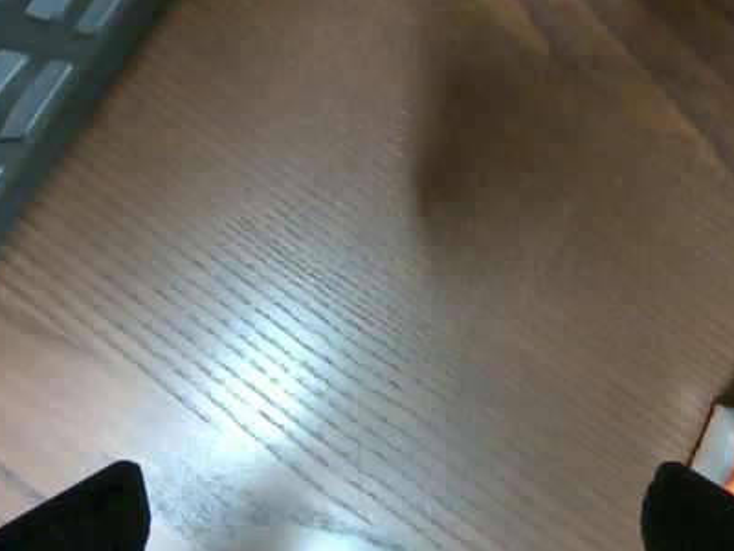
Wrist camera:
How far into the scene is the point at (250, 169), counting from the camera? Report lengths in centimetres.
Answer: Roughly 21.4 centimetres.
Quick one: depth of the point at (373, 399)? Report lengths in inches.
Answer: Roughly 8.8 inches.
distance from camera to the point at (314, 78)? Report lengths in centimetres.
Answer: Roughly 20.7 centimetres.
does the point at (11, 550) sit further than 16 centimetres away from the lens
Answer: No.
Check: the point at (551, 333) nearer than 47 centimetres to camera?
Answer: Yes.
